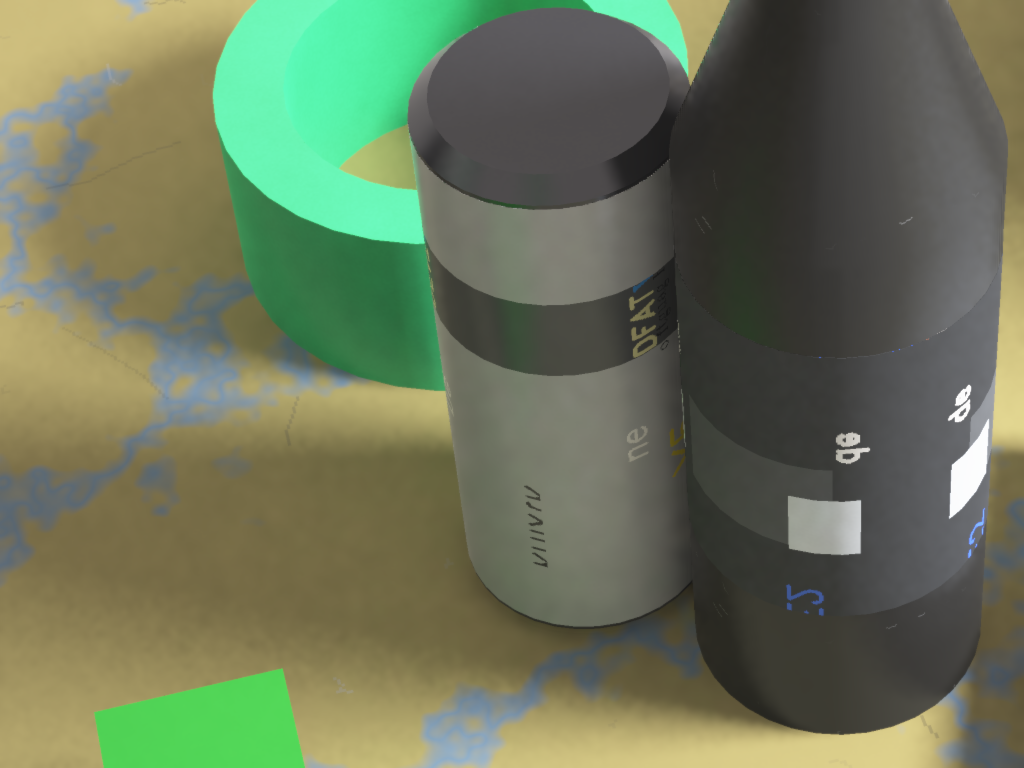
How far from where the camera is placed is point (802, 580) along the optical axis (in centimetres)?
59.8

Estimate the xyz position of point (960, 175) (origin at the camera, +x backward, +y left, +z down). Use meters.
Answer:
(-0.532, -0.077, -0.036)

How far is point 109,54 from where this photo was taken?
31.13 inches

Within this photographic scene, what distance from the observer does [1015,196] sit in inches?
28.83

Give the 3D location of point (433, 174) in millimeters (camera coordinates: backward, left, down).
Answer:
(-568, 14, -38)

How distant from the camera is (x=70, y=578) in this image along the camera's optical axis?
677 mm

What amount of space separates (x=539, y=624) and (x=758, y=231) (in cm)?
15.2

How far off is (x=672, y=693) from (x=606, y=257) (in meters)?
0.116

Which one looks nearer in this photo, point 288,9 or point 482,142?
point 482,142

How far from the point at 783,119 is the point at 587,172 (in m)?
0.049

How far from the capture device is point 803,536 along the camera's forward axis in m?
0.588

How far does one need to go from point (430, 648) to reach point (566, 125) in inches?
5.52

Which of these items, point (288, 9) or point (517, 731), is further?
point (288, 9)

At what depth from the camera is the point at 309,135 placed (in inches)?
28.98

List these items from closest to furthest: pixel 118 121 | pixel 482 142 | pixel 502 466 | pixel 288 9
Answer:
pixel 482 142 < pixel 502 466 < pixel 288 9 < pixel 118 121

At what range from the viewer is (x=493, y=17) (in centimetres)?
74.2

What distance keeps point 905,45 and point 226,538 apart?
0.229m

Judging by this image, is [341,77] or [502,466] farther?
[341,77]

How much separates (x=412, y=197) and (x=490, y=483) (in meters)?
0.082

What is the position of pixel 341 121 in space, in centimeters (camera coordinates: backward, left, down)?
(-74.9, 4.1, -6.3)

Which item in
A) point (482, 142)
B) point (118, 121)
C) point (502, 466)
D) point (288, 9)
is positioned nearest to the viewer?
point (482, 142)

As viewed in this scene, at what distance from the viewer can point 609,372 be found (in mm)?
594

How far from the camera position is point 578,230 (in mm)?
564
